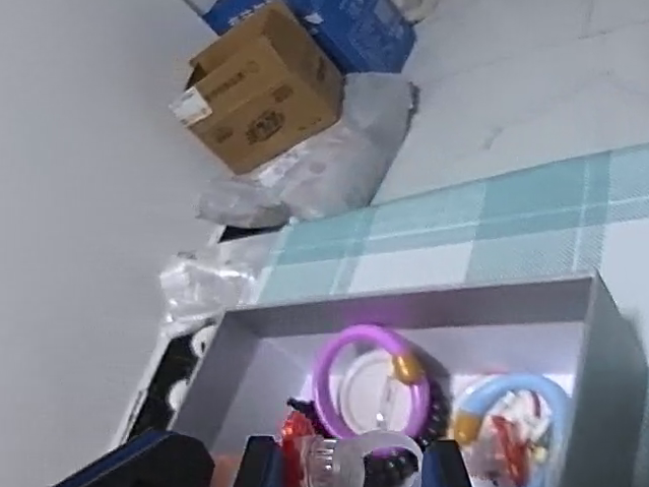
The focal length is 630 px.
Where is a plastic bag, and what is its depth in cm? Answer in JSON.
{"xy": [331, 174], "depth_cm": 109.4}
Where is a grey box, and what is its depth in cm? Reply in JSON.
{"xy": [563, 329], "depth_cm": 20.6}
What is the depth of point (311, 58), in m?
1.140
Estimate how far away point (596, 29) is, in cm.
104.1
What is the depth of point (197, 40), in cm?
127.8
